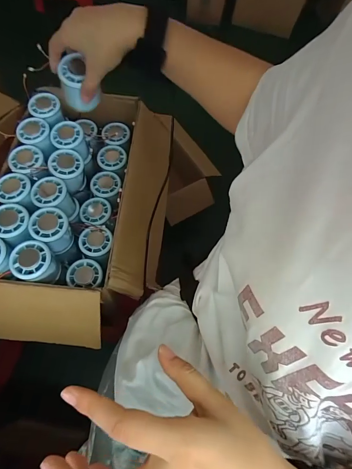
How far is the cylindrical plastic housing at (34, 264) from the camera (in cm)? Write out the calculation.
Opposite edges: (8, 264), (60, 264)
Physical size ≈ 7.9 cm
Apparent size = 60 − 8 = 52 px
Focal length ≈ 290 px
Depth = focal length × physical size / apparent size = 290 × 7.9 / 52 = 44.1 cm
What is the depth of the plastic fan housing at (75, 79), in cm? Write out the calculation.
Opposite edges: (63, 57), (90, 111)
Physical size ≈ 9.0 cm
Apparent size = √((90 − 63)² + (111 − 57)²) = 60 px
Depth = focal length × physical size / apparent size = 290 × 9.0 / 60 = 43.5 cm
